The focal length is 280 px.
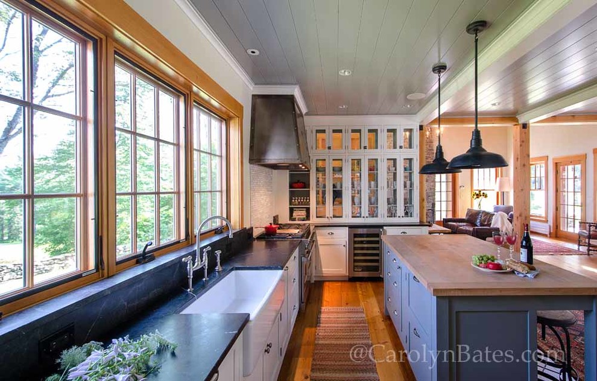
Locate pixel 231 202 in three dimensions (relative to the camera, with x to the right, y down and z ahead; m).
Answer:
(-0.70, 0.12, 2.96)

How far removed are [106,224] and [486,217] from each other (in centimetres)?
780

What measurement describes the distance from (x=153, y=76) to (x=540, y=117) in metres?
5.43

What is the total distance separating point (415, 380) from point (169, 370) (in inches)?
76.9

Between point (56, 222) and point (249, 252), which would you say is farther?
point (249, 252)

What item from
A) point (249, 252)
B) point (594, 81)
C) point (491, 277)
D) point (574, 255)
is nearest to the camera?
point (491, 277)

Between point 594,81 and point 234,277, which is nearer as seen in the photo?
point 234,277

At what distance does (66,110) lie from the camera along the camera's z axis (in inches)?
46.6

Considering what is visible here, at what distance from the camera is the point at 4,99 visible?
93 centimetres

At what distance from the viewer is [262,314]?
1.47 meters

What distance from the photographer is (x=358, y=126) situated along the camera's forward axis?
467 cm

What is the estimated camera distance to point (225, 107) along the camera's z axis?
8.57 feet

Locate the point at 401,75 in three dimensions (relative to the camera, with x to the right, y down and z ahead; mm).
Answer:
(1118, -1248, 3035)

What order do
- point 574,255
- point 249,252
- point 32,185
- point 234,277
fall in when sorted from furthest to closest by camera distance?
point 574,255, point 249,252, point 234,277, point 32,185

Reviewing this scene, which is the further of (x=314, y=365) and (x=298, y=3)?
(x=314, y=365)

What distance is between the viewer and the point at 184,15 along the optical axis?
6.09 feet

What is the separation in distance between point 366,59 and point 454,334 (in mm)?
2324

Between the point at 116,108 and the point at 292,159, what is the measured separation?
2.00 metres

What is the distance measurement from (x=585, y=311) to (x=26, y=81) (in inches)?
116

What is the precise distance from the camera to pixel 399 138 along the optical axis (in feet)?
15.3

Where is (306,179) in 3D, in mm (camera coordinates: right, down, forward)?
(138, -190, 4773)

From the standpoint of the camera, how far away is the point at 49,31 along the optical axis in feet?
3.66

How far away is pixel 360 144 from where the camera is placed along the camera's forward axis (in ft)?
15.4
